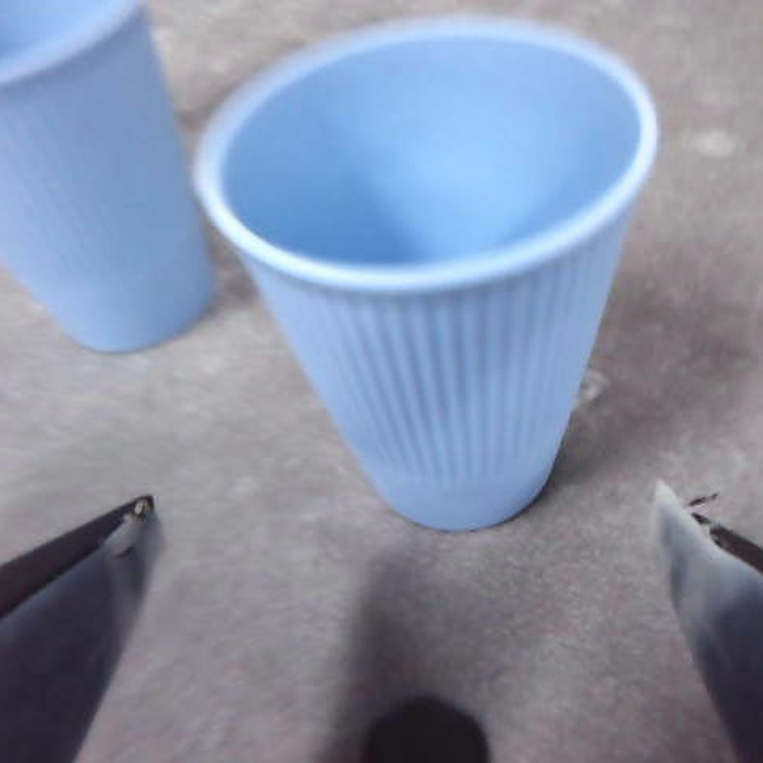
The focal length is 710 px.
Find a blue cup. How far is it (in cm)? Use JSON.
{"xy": [422, 186], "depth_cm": 18.0}
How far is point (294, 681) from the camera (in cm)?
17.5
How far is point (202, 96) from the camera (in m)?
0.367
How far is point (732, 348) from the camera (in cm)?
22.4
